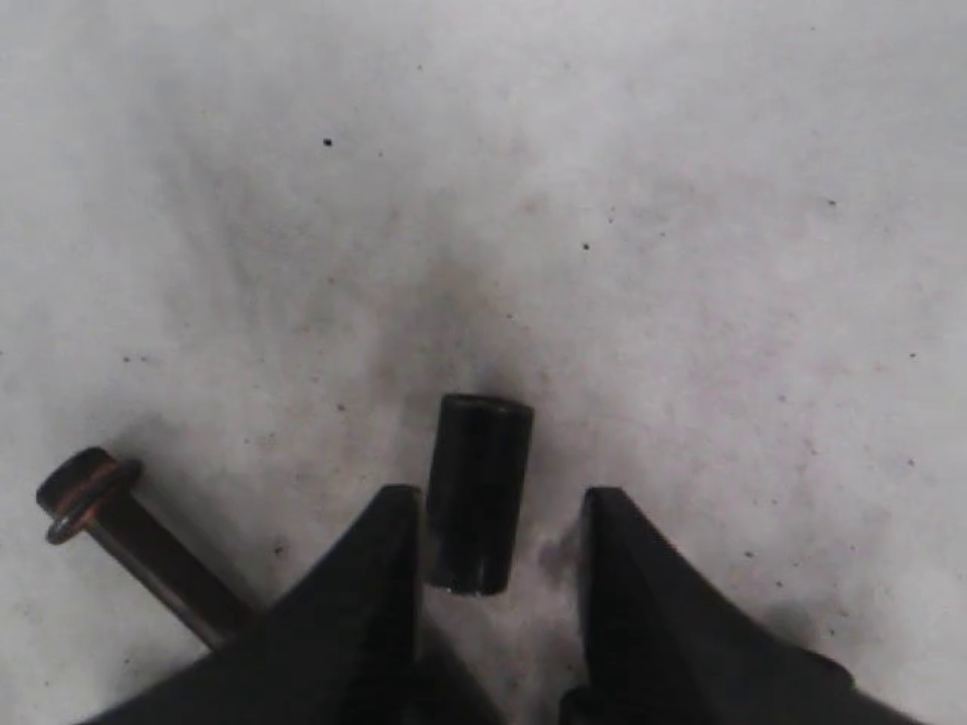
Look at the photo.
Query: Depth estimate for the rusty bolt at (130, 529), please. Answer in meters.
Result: Somewhere near 0.141 meters.
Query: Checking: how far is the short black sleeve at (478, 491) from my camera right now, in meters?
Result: It's about 0.131 meters away.
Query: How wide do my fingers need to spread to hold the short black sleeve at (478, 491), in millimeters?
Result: 17 millimeters, roughly.
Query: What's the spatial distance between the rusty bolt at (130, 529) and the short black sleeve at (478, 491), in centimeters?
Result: Just about 6.7 centimeters.
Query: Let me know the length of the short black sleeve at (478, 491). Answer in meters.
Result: Estimated 0.035 meters.
